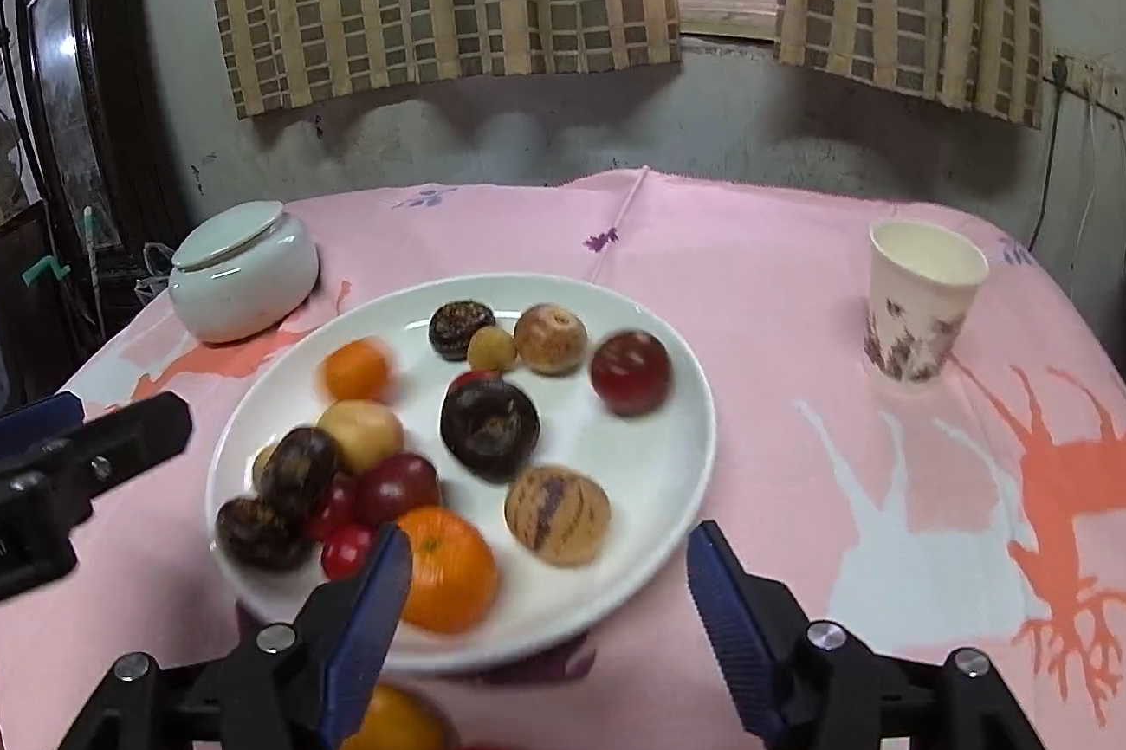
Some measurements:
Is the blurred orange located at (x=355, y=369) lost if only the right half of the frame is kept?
Yes
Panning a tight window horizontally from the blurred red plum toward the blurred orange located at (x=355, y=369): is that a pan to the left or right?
Left
